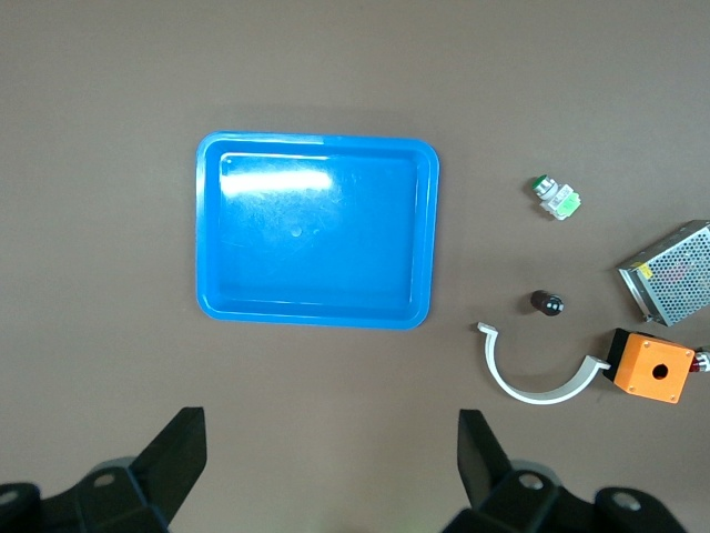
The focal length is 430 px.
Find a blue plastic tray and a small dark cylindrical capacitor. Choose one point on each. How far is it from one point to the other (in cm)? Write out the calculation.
Blue plastic tray: pixel (316, 222), depth ≈ 62.6 cm
Small dark cylindrical capacitor: pixel (546, 302), depth ≈ 59.5 cm
Difference across the image ≈ 34.1 cm
Depth difference = 62.6 - 59.5 = 3.1 cm
Total distance = √(difference across the image² + depth difference²) = √(34.1² + 3.1²) = 34.2 cm
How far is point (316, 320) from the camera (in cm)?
62.0
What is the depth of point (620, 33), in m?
0.581
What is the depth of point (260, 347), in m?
0.655
